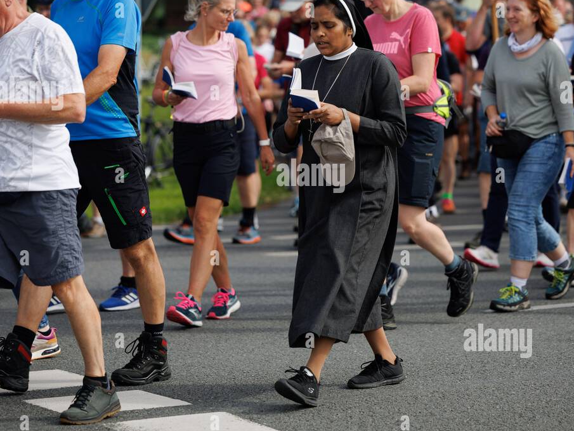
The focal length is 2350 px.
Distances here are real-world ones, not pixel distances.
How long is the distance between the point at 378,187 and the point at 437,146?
12.1ft

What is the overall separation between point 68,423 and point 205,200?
5.13 meters

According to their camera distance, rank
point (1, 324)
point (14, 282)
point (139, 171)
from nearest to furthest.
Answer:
point (14, 282)
point (139, 171)
point (1, 324)

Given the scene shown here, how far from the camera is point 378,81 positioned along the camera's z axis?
11.2 metres

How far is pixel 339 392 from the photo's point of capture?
37.4ft

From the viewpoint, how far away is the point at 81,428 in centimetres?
997

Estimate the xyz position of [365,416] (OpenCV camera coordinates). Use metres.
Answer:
(0.35, 0.89, 10.43)

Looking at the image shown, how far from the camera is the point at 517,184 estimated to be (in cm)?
1616

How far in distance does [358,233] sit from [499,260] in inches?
383

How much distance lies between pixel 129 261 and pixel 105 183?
408mm

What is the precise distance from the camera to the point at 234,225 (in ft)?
86.1

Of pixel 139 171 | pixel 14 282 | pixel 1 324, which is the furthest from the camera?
pixel 1 324

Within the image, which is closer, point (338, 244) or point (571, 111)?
point (338, 244)

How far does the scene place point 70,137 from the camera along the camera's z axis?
38.8 ft

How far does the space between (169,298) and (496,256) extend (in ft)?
11.9

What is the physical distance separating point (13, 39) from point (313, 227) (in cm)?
197

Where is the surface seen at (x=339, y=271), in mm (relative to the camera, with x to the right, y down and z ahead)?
(242, 262, 10906)

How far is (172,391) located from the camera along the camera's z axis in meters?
11.5

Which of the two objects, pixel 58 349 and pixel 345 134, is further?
pixel 58 349

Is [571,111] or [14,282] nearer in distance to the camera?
[14,282]

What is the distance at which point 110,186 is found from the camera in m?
11.8

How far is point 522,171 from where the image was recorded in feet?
52.8

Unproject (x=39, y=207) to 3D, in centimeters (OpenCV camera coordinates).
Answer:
(-104, -3, 986)
